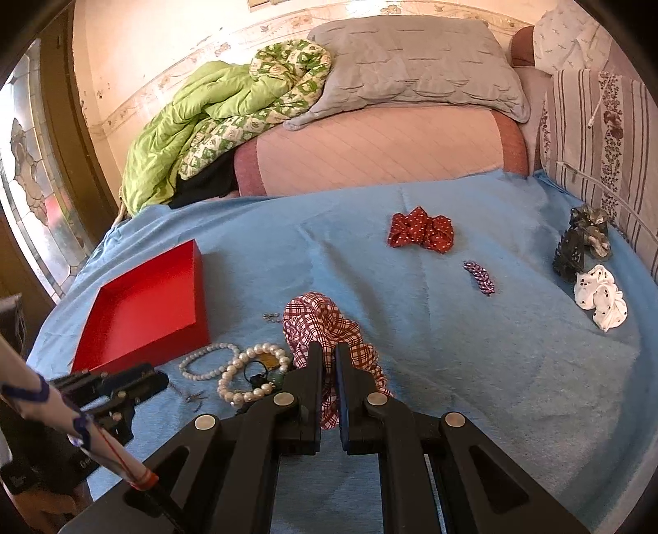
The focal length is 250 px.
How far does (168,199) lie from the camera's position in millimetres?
682

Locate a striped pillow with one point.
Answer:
[596, 132]

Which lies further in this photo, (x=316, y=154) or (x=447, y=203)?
(x=316, y=154)

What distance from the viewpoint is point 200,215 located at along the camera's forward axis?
590mm

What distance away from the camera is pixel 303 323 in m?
0.14

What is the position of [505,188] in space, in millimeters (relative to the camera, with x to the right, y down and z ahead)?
(390, -206, 414)

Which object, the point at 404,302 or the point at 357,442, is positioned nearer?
the point at 357,442

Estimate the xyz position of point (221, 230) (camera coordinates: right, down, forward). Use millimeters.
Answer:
(-224, -116, 507)

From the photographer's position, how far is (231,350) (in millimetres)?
253

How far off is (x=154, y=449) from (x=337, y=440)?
178 millimetres

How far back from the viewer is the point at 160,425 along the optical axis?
18.3cm

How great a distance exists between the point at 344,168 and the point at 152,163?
23.39 inches

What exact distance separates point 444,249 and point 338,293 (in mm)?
147

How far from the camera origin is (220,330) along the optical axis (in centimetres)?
28.0

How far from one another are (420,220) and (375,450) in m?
0.29

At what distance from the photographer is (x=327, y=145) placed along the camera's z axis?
0.54 m

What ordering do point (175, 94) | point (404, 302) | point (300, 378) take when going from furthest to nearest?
1. point (175, 94)
2. point (404, 302)
3. point (300, 378)

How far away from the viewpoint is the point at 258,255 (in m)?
0.39

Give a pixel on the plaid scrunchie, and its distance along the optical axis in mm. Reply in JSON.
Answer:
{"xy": [325, 325], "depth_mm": 143}
